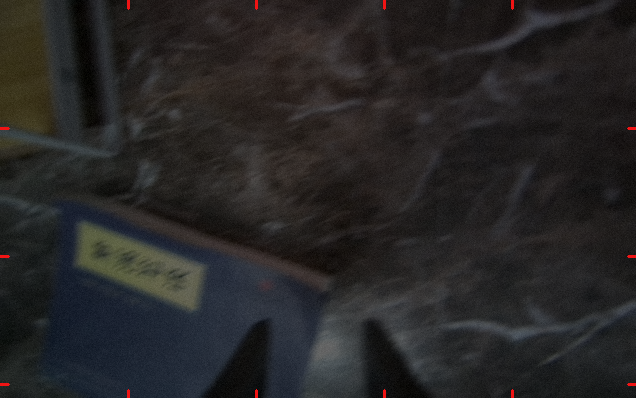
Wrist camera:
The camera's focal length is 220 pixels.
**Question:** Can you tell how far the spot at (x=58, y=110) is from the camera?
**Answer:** Its depth is about 124 mm.

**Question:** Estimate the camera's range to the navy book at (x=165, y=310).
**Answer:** 147 mm or so.

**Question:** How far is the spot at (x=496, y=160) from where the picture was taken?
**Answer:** I'd say 135 mm.

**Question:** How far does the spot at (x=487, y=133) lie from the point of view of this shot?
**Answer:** 135 mm, roughly.

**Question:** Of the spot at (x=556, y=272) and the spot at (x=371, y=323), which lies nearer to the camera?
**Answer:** That would be the spot at (x=371, y=323).

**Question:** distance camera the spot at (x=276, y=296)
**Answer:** Roughly 133 mm from the viewpoint.

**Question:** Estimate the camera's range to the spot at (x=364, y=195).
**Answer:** It's roughly 144 mm from the lens.

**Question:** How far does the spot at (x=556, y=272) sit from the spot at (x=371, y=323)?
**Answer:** That's roughly 129 mm.

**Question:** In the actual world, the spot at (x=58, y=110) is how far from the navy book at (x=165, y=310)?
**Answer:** ~125 mm

